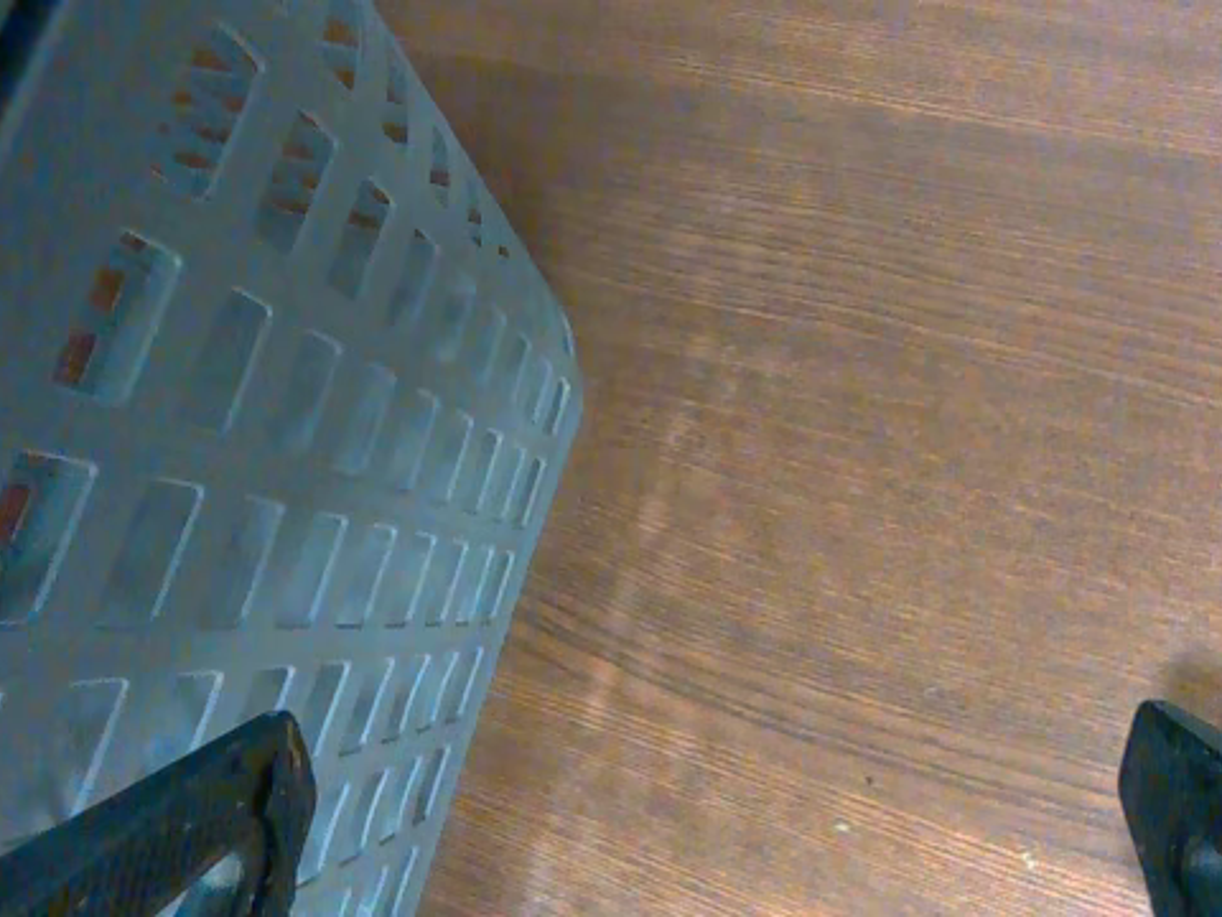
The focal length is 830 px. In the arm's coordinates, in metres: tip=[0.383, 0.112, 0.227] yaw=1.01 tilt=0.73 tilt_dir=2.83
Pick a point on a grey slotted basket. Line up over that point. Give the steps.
Grey slotted basket: pixel (243, 370)
Where the gripper would land: (854, 696)
Gap right in the picture ≈ -0.099 m
Gap up in the picture ≈ 0.064 m
Picture right, in the arm's axes = (cos(yaw), sin(yaw)) = (cos(1.01), sin(1.01)) = (0.532, 0.847)
Picture up, in the arm's axes = (-sin(yaw), cos(yaw)) = (-0.847, 0.532)
Move = gap right × picture right + gap up × picture up = -0.099 × (0.532, 0.847) + 0.064 × (-0.847, 0.532) = (-0.107, -0.050) m
Goal = tip + move = (0.383, 0.112) + (-0.107, -0.050) = (0.276, 0.062) m
Length of the move = √((-0.107)² + (-0.050)²) = 0.118 m
Lined up before the move (within 0.02 m)? 0.118 ≥ 0.02, so no
